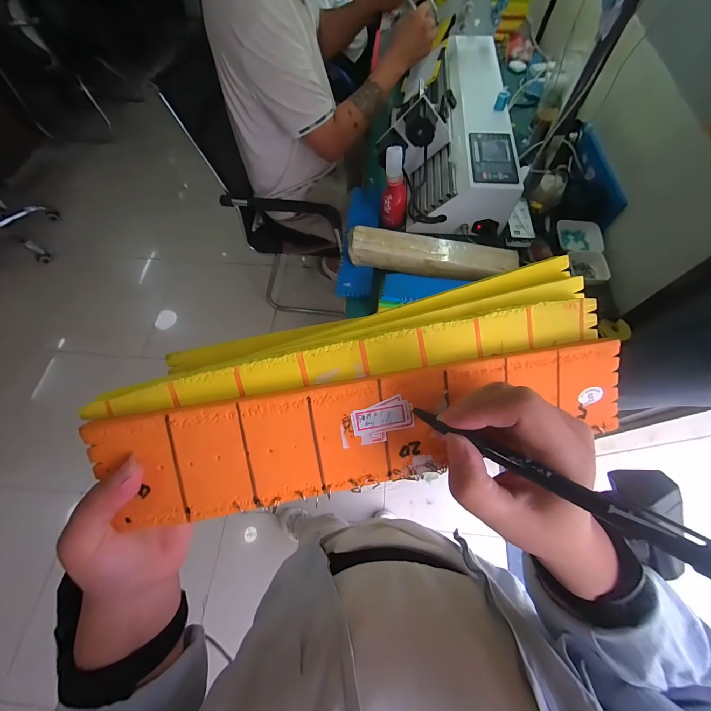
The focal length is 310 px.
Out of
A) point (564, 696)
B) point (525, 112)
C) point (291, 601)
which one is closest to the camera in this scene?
point (564, 696)

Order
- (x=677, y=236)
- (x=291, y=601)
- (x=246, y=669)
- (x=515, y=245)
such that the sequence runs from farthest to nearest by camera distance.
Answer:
(x=515, y=245) → (x=677, y=236) → (x=291, y=601) → (x=246, y=669)

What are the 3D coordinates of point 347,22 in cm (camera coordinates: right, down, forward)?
(-4.0, -160.4, 148.7)

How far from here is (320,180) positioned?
1024 mm

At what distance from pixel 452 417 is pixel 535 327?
114 millimetres

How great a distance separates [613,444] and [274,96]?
1.348 meters

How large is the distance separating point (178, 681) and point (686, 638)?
0.336 m

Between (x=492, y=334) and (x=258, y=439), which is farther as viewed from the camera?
(x=492, y=334)

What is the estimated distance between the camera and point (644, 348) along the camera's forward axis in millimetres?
528

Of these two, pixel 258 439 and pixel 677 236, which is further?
pixel 677 236

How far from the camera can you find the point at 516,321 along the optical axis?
21.8cm

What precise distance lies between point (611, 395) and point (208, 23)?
1.117 m

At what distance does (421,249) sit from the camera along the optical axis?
2.222 ft

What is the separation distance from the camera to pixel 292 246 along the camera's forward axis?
3.869ft

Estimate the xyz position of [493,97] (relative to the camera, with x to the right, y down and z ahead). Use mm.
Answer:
(373, -697, 832)

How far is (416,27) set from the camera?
80.4cm

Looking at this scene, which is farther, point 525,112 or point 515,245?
point 525,112

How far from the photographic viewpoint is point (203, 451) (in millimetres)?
183

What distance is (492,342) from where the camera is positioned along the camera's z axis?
217mm

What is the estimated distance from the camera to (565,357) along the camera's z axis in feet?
0.699

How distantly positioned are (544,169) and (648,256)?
13.66 inches

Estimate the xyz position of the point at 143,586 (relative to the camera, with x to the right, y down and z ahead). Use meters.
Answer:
(-0.140, 0.152, 0.203)

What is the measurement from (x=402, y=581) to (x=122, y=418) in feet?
0.883
